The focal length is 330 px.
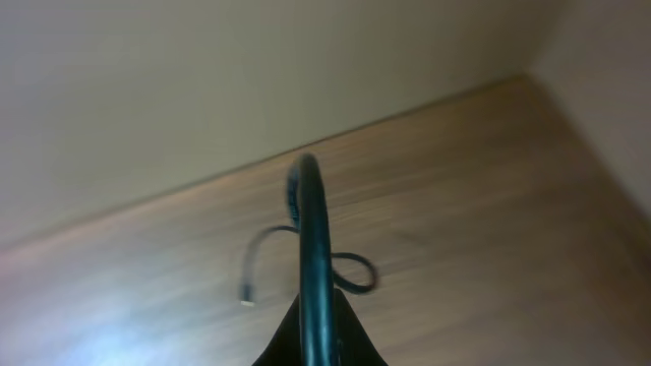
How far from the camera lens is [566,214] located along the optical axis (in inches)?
18.80

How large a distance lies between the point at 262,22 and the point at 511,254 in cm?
44.4

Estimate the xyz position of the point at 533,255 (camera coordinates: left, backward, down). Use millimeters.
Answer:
(-298, -461, 104)

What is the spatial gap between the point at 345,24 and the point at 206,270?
15.90 inches

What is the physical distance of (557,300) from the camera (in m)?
0.435

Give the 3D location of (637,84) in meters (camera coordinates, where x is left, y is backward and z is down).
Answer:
(-0.383, -0.397, -0.118)

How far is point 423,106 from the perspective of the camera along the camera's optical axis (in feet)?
1.911

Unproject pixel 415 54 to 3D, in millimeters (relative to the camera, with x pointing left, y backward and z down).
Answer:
(-131, -460, -179)

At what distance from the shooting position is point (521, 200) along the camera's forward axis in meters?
0.495

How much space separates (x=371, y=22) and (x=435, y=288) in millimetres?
359

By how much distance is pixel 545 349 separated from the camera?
1.361 feet

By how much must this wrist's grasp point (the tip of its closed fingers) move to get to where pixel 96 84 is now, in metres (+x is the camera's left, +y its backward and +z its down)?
(0.242, -0.255, -0.139)

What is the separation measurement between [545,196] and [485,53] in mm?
235

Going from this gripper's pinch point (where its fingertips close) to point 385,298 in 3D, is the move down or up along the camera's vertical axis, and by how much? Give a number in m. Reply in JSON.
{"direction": "down", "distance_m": 0.129}

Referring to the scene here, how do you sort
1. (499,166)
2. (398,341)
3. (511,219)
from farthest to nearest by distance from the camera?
1. (499,166)
2. (511,219)
3. (398,341)

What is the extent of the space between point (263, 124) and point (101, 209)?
0.332 metres

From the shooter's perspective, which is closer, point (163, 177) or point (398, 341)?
point (398, 341)

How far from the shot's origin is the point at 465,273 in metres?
0.463

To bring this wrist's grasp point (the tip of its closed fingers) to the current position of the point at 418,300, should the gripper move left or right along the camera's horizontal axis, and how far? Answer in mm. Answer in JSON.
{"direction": "right", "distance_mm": 134}

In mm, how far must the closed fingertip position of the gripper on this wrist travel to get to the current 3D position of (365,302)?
399

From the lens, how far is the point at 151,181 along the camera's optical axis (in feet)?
1.767

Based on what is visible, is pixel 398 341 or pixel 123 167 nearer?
pixel 398 341

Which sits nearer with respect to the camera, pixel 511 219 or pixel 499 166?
pixel 511 219

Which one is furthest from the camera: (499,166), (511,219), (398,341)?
(499,166)

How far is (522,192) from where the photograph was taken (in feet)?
1.638

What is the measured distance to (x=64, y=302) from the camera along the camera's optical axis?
0.522 meters

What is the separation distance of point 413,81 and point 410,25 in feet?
0.381
